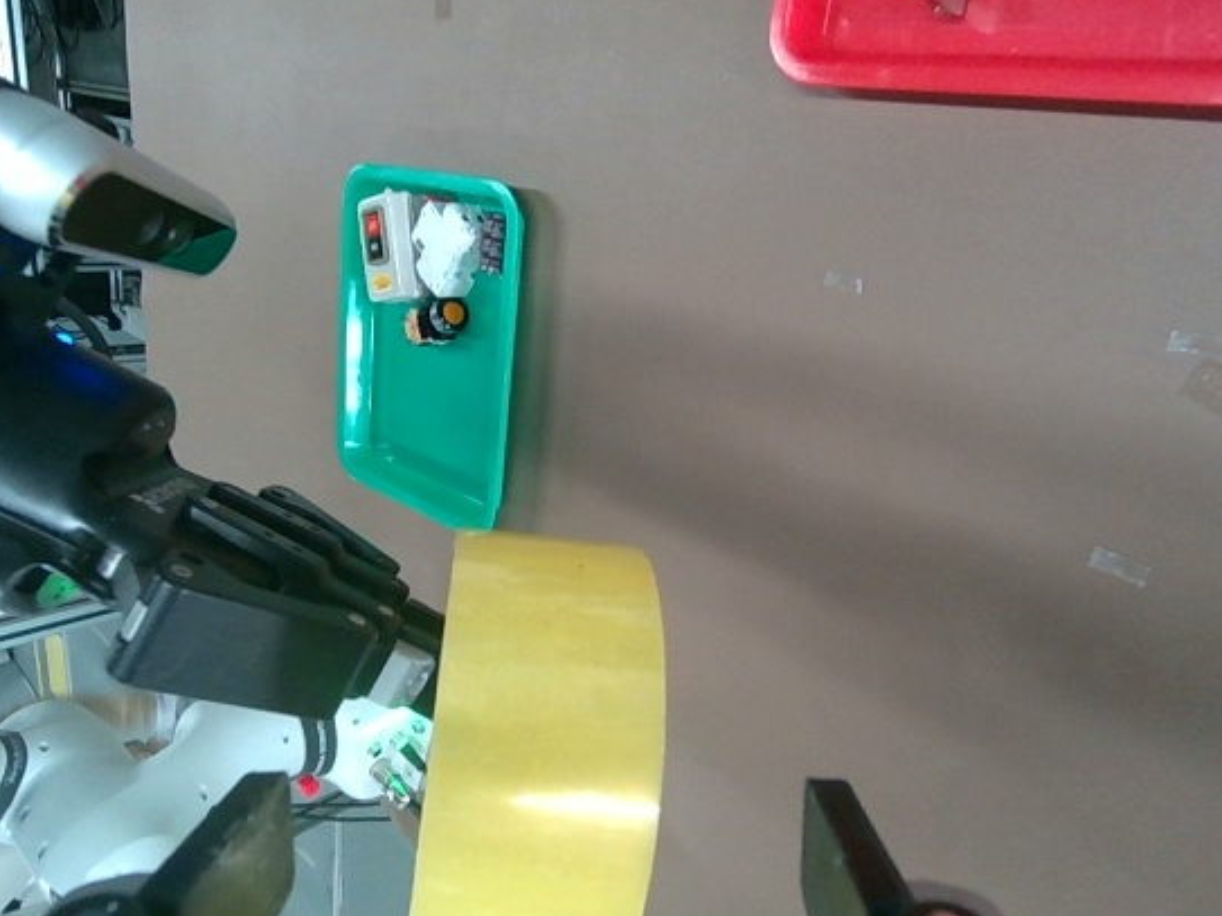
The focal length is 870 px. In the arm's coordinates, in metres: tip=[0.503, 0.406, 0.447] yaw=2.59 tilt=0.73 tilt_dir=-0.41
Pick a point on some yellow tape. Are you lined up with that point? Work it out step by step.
Yellow tape: at (545, 768)
Where the gripper would land if lowered vertically: (1111, 452)
Error right in the image ≈ -0.036 m
Error up in the image ≈ -0.021 m
Image right, in the arm's axes = (cos(yaw), sin(yaw)) = (cos(2.59), sin(2.59)) = (-0.852, 0.524)
Image up, in the arm's axes = (-sin(yaw), cos(yaw)) = (-0.524, -0.852)
Move = error right × image right + error up × image up = -0.036 × (-0.852, 0.524) + (-0.021) × (-0.524, -0.852) = (0.042, -0.001) m
Goal = tip + move = (0.503, 0.406) + (0.042, -0.001) = (0.545, 0.405) m
Distance to move = √(0.042² + (-0.001)²) = 0.042 m
Lined up (within 0.02 m)? 0.042 ≥ 0.02, so no
